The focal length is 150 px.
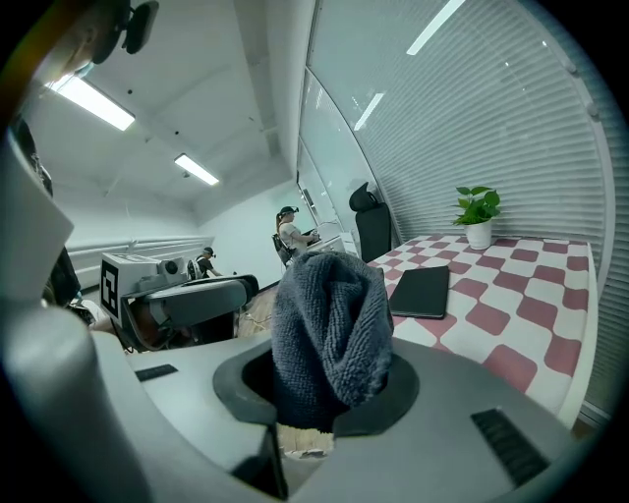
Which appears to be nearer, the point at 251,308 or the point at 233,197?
the point at 251,308

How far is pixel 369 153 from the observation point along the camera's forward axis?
2.912 ft

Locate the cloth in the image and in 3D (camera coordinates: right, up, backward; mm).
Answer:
(329, 323), at (6, -33, -63)

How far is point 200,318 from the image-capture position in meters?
0.105

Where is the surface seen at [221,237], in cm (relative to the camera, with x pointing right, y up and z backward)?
(-257.8, 38.1, -365.9)

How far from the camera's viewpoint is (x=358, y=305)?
0.073 metres

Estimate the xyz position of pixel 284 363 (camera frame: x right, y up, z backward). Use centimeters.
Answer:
(-1.4, -5.2, -5.8)

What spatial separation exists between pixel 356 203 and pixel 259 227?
3225 millimetres

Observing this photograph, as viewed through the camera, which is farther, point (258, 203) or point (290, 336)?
point (258, 203)

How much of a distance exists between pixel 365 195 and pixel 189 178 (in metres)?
3.842

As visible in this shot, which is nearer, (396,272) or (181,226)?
(396,272)

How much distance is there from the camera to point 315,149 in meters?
1.640

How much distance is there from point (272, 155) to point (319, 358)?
4.533 metres

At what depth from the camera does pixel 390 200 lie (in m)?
0.936

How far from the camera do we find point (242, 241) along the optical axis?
3756mm

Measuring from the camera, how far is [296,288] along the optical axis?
70mm

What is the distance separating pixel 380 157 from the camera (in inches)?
31.72

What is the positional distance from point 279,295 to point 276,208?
13.189ft
